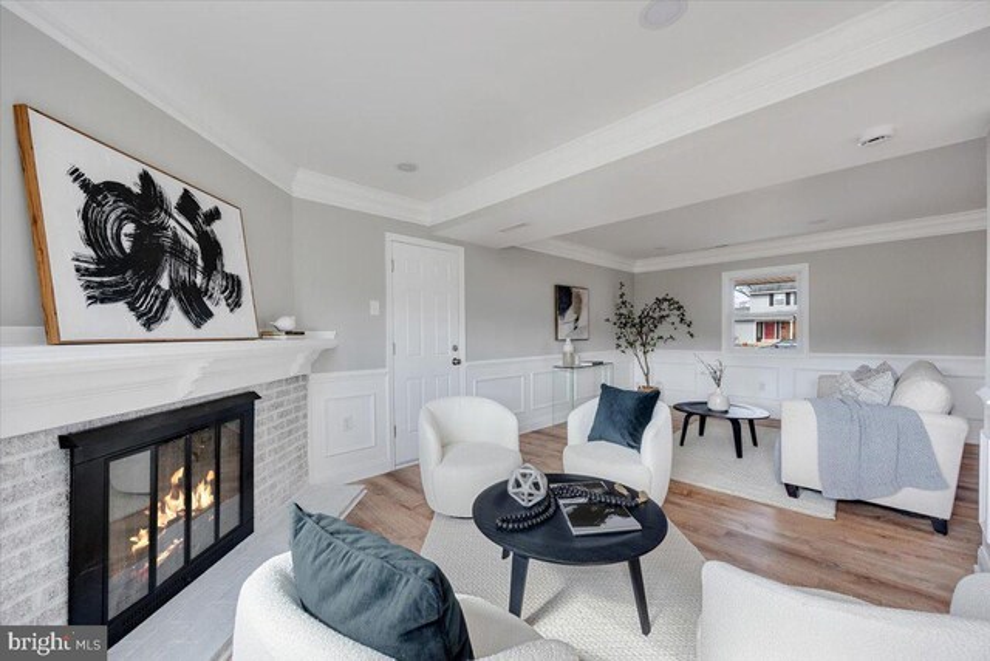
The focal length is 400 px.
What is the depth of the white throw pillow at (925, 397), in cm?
251.2
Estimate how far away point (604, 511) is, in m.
1.681
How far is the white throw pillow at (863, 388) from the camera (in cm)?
275.4
